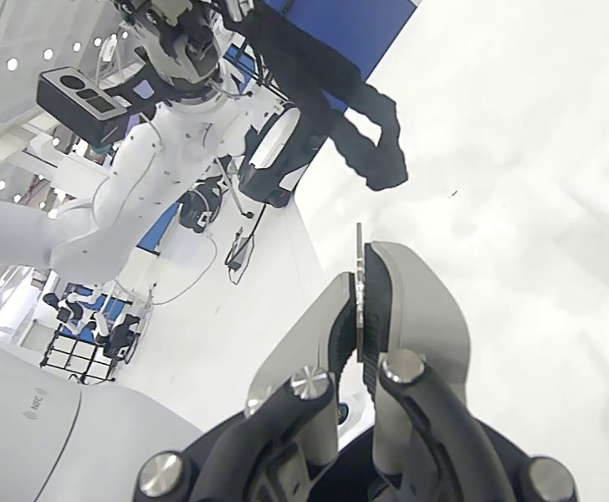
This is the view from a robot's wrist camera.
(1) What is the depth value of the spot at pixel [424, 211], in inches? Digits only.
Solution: 17.8
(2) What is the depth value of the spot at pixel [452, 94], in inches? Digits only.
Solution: 20.5
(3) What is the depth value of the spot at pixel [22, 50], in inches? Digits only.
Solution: 205.6
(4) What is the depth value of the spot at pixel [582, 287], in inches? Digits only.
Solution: 10.4
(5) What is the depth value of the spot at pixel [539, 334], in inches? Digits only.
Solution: 10.7
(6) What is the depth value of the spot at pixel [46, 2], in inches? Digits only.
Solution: 202.8
